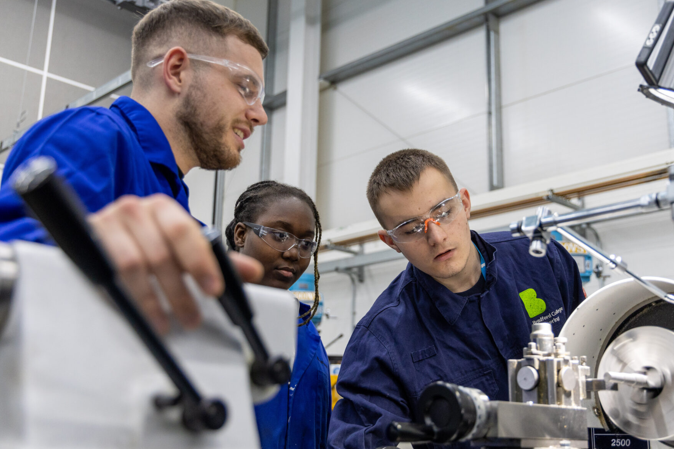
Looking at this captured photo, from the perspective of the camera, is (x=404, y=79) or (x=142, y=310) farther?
(x=404, y=79)

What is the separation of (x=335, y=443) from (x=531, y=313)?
0.57m

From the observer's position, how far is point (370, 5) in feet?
20.1

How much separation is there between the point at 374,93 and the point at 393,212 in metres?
4.48

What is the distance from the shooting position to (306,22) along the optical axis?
630 cm

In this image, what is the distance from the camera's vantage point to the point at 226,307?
19.0 inches

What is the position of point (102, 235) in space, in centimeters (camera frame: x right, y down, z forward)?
(-16, 1, 44)

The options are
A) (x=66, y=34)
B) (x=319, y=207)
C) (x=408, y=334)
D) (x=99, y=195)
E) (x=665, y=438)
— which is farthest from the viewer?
(x=319, y=207)

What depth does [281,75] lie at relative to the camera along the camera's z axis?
6666mm

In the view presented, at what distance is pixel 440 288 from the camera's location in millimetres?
1548

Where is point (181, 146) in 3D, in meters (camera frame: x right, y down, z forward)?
(-0.28, -0.14, 1.16)

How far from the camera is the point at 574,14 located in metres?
4.64

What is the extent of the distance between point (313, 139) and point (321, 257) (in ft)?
3.74

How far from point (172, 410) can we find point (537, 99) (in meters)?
4.75

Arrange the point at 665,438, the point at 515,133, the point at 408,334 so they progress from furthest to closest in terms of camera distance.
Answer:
the point at 515,133
the point at 408,334
the point at 665,438

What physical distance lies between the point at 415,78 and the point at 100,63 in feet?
8.80

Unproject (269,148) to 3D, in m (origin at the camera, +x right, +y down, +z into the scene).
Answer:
(-0.70, -0.79, 6.56)

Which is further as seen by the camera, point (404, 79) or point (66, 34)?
point (404, 79)

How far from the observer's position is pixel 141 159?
95 centimetres

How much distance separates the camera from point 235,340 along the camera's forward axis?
0.50 metres

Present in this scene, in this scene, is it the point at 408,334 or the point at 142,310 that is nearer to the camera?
the point at 142,310

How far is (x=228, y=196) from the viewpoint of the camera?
4.19m

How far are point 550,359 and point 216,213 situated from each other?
9.20ft
